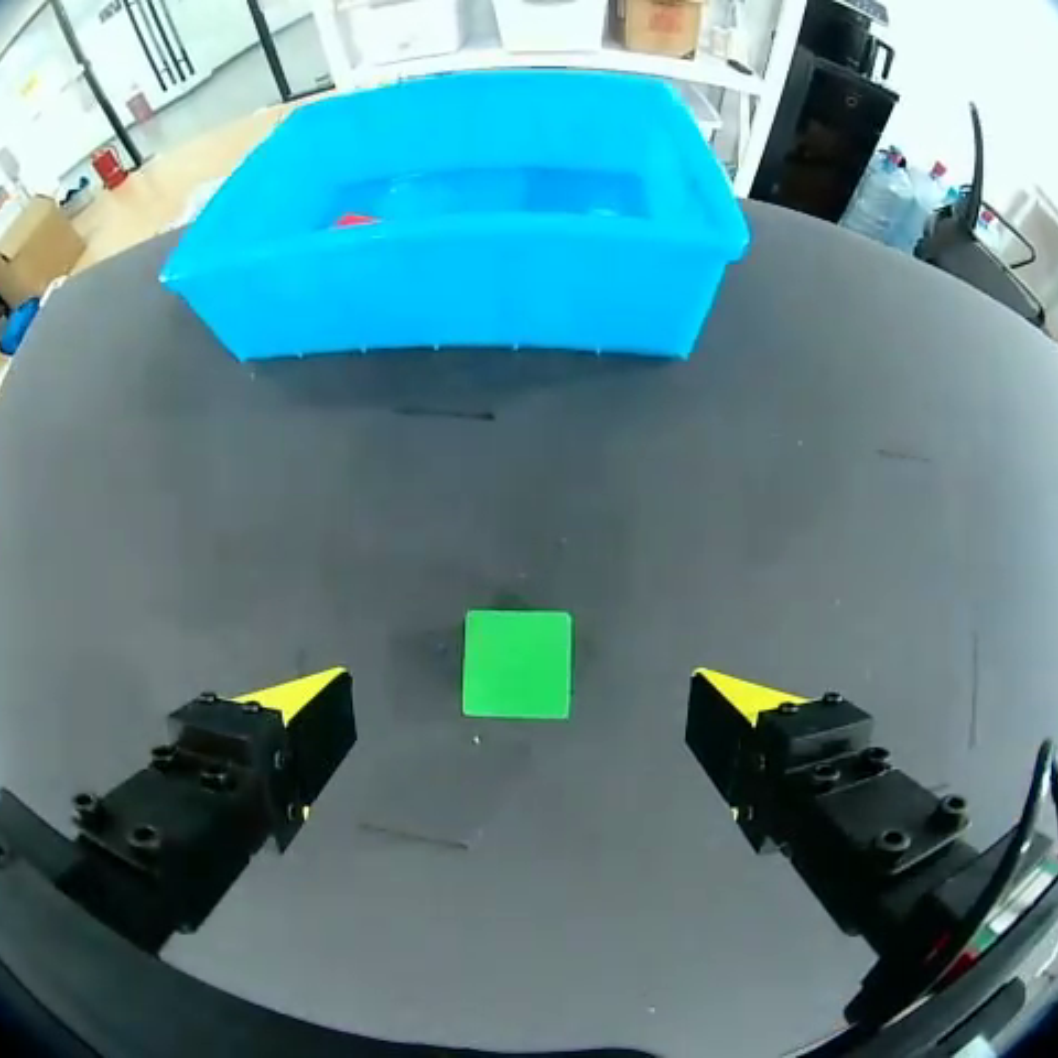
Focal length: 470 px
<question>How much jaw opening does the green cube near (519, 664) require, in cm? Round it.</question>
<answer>3 cm, roughly.</answer>
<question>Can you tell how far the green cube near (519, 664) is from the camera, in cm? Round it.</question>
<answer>Approximately 12 cm.</answer>
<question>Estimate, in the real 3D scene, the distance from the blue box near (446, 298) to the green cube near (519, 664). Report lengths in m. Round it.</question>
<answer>Roughly 0.13 m in a straight line.</answer>
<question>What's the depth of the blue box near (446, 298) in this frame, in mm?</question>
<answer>About 157 mm from the camera.</answer>
